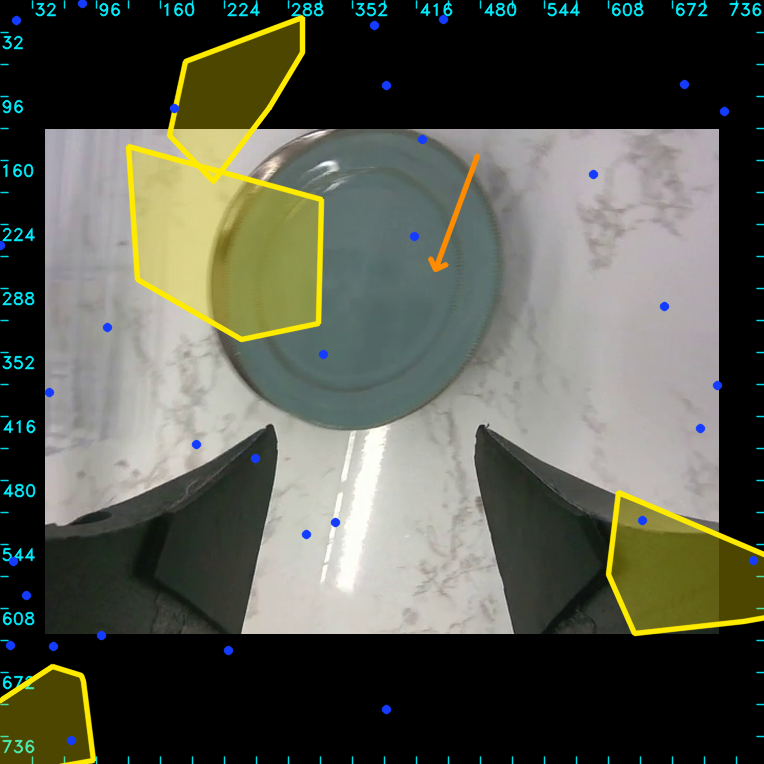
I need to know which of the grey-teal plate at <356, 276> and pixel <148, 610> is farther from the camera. grey-teal plate at <356, 276>
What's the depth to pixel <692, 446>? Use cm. 26.0
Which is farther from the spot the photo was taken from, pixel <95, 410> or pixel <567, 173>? pixel <95, 410>
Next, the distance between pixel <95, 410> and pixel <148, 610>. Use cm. 44.8
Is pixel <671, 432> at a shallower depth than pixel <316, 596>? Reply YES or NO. YES.
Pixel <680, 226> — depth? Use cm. 26.4
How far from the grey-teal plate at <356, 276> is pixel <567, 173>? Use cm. 16.7
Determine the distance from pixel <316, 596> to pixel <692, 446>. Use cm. 30.1
